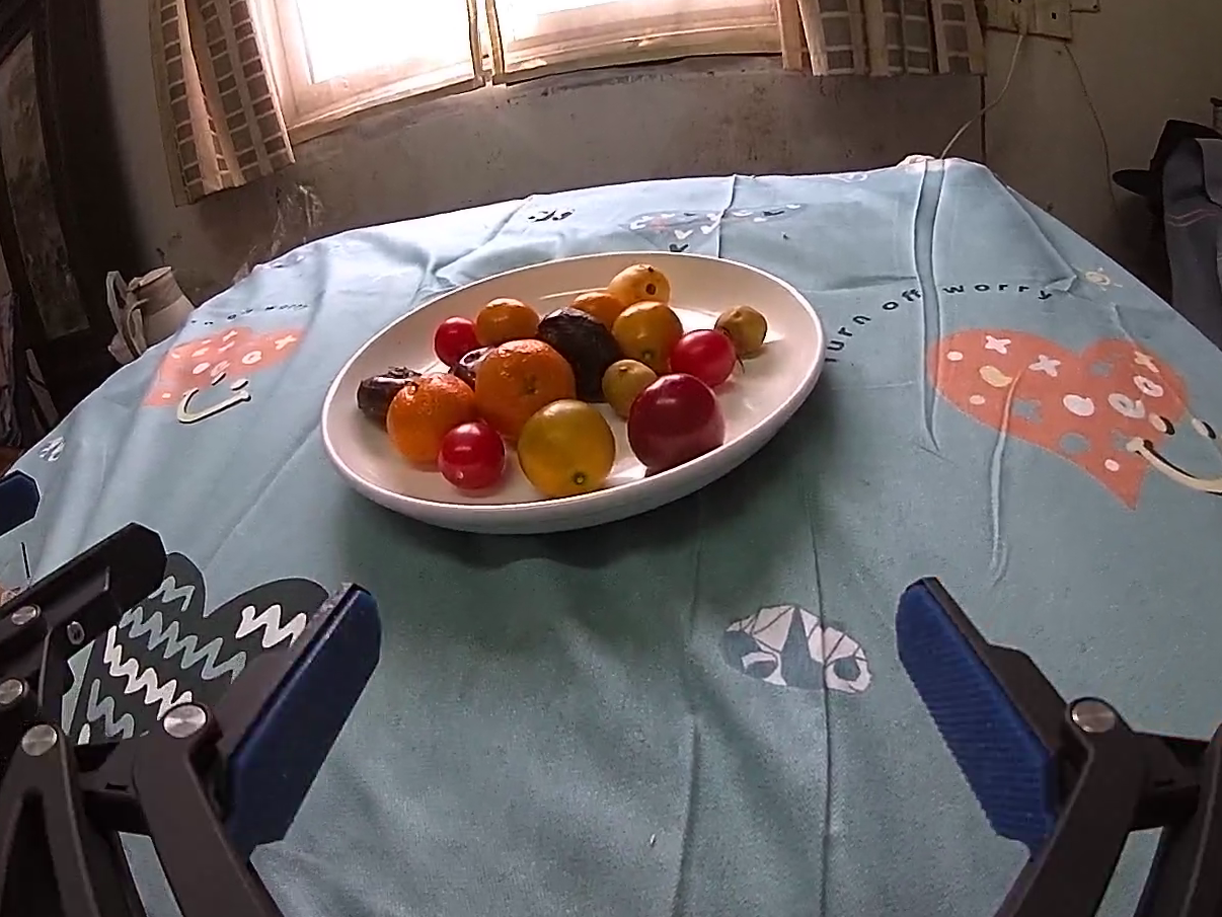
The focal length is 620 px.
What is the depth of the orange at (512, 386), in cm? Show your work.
Actual size ~ 4.4 cm
Opposite edges: (479, 410), (560, 353)
Size in pixels = sqrt((560 - 479)**2 + (410 - 353)**2) = 99 px
Depth = focal length * actual size / size in pixels = 620 * 4.4 / 99 = 27.6 cm
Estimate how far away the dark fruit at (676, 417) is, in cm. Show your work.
Actual size ~ 3.7 cm
Opposite edges: (629, 438), (717, 401)
Size in pixels = sqrt((717 - 629)**2 + (438 - 401)**2) = 95 px
Depth = focal length * actual size / size in pixels = 620 * 3.7 / 95 = 24.1 cm
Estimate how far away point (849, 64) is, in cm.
77.6
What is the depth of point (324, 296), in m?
0.490
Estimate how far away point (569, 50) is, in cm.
99.4
